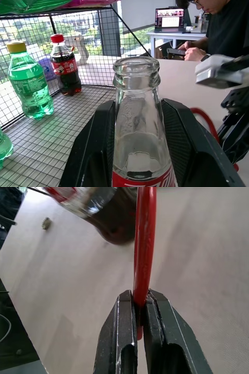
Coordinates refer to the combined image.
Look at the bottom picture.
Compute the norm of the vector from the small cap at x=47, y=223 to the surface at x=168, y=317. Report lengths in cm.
35.6 centimeters
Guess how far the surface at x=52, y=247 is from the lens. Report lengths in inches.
11.4 inches
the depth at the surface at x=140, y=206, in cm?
6.0 centimeters
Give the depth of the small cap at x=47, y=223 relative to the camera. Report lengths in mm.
334 millimeters
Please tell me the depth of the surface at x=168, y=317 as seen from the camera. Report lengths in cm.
6.6 centimeters
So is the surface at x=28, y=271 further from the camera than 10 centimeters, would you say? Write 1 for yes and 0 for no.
1
